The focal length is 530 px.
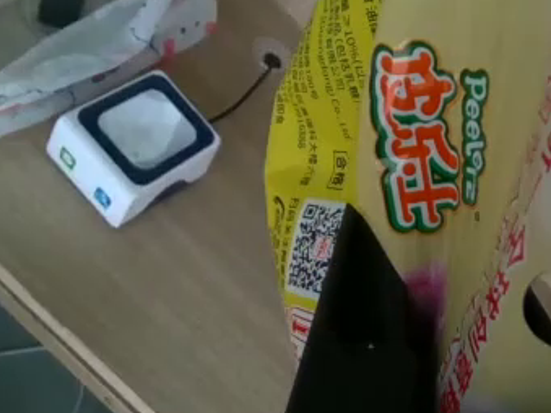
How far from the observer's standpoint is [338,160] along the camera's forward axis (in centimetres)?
10.8

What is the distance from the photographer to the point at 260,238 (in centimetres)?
55.6

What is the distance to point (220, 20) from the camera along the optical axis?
662 millimetres

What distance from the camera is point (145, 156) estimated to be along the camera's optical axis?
0.476 metres

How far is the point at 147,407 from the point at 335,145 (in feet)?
1.311

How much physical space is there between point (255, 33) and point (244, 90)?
0.317 feet

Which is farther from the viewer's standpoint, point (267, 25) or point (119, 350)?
point (267, 25)

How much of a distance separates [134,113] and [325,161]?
16.04 inches

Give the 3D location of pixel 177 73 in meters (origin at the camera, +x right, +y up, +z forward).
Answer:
(-0.103, 0.146, 0.603)

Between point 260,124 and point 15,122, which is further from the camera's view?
point 260,124

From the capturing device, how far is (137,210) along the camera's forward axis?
1.612 ft

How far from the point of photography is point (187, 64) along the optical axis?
61.4 cm

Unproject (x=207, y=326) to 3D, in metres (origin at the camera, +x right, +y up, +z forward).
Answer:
(-0.059, -0.108, 0.494)

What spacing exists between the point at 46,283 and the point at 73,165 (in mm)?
102

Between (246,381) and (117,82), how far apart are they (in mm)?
301

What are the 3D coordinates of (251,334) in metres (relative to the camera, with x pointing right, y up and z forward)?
(-0.021, -0.120, 0.507)

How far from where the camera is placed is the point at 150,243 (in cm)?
50.7

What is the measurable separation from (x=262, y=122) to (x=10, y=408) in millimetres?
731

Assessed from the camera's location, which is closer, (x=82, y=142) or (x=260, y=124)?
(x=82, y=142)

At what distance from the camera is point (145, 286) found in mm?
488

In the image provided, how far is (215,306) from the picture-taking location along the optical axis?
505 mm
